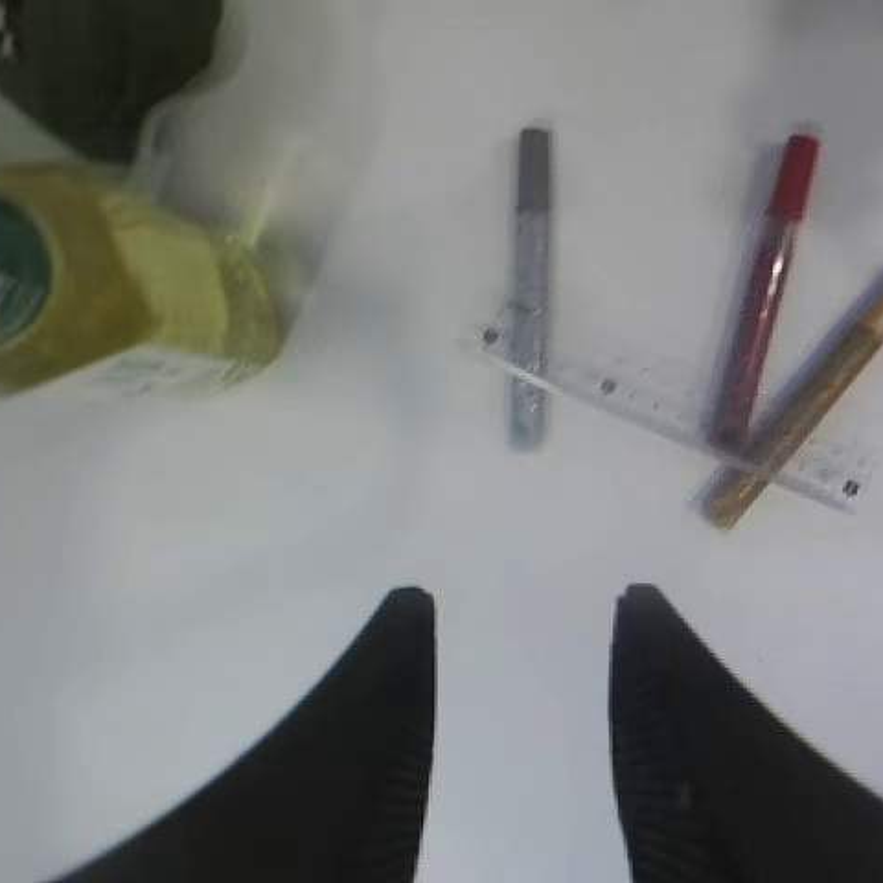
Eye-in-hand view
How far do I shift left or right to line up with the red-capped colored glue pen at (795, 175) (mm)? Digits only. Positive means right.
+109
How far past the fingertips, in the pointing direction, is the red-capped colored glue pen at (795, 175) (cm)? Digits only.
26.4
